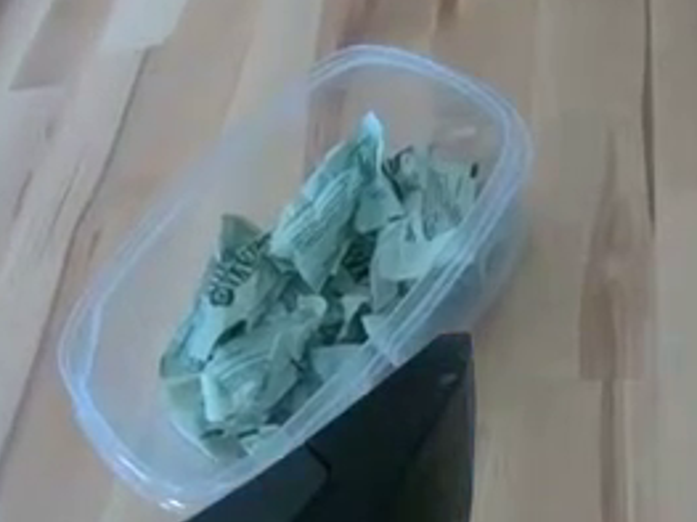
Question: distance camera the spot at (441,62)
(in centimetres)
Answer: 33.1 centimetres

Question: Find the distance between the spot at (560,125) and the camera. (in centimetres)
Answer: 29.2 centimetres

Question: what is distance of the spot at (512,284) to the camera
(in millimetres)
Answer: 268 millimetres

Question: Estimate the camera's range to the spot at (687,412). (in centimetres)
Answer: 22.4 centimetres

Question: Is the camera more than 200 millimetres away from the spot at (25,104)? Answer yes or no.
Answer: yes

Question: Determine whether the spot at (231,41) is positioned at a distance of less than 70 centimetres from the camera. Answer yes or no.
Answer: yes

